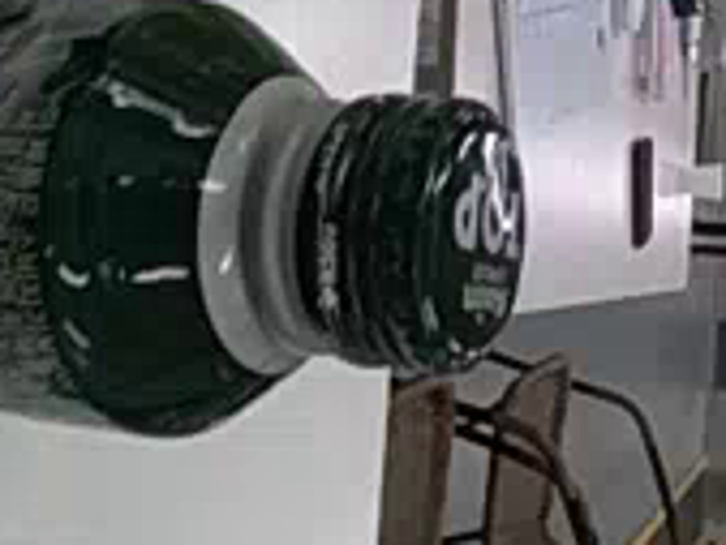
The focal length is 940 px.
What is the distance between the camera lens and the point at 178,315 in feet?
0.400

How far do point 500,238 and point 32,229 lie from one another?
0.057m

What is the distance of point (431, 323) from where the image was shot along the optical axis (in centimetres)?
11.5

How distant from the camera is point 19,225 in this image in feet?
0.390

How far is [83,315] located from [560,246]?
901 millimetres

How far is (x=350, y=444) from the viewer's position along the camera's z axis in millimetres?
380

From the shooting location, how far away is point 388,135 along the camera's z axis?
117 millimetres

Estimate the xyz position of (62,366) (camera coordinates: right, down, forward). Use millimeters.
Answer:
(-36, 11, 124)

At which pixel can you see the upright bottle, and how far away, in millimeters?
[143,212], 118 millimeters

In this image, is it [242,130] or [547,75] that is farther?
[547,75]

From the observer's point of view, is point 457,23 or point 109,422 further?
point 457,23

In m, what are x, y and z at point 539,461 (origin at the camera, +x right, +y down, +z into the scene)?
(0.278, 0.296, 1.457)

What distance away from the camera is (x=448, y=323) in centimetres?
11.8

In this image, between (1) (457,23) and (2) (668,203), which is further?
(2) (668,203)

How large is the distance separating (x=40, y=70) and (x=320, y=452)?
25.3 centimetres

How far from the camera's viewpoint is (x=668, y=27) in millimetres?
1339

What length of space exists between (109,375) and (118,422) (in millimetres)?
10

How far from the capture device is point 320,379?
0.356 meters
